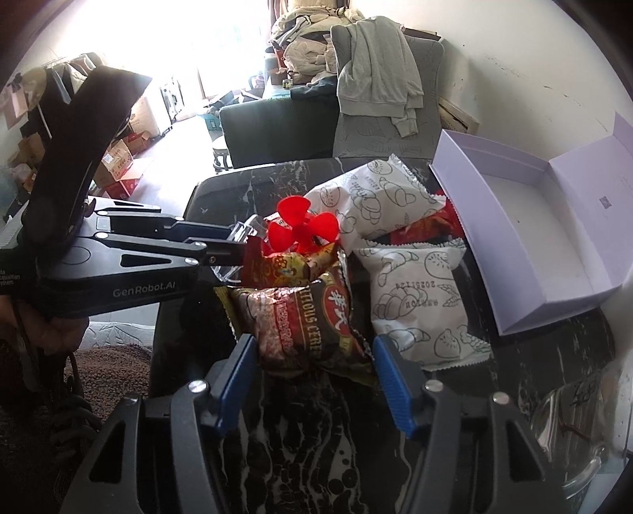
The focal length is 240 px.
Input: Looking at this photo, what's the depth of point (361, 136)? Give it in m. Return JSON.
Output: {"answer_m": 0.731}
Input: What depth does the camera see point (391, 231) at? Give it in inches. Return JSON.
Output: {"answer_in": 7.1}
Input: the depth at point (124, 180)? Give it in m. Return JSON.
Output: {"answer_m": 1.431}
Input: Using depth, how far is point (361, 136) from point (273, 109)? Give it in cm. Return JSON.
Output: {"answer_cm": 36.8}
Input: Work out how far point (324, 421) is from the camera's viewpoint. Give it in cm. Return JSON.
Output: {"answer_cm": 13.4}
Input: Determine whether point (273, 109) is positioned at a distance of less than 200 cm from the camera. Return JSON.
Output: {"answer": true}
